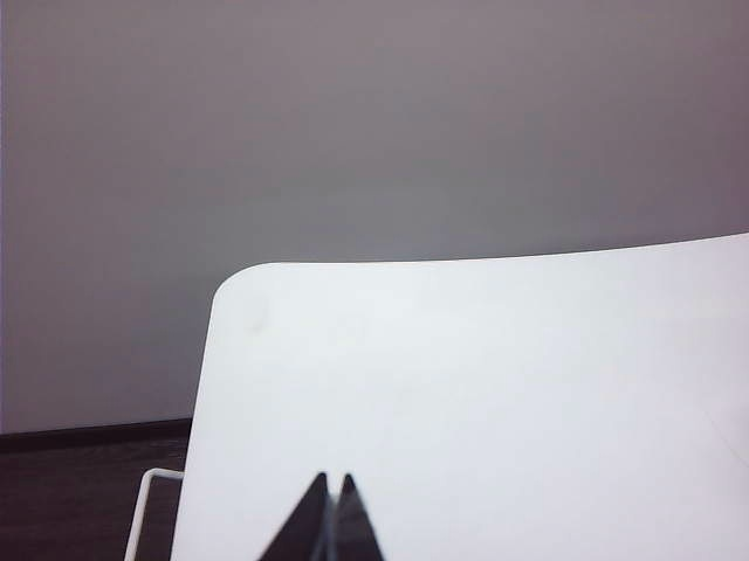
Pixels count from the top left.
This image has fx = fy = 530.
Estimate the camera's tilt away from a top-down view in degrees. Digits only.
52

